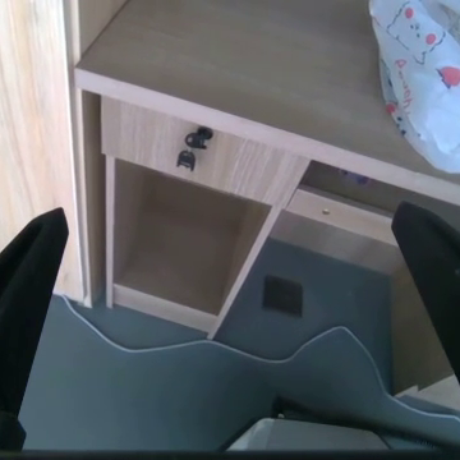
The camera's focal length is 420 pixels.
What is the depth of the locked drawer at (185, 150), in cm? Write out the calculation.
True span ≈ 28.5 cm
Edges: (102, 124), (296, 185)
Span in the image = sqrt((296 - 102)^2 + (185 - 124)^2) = 203 px
Depth = focal length * true span / span in the image = 420 * 28.5 / 203 = 59.0 cm
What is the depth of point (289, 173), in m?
0.58
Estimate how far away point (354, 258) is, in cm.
127.4
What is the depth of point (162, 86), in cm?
52.1
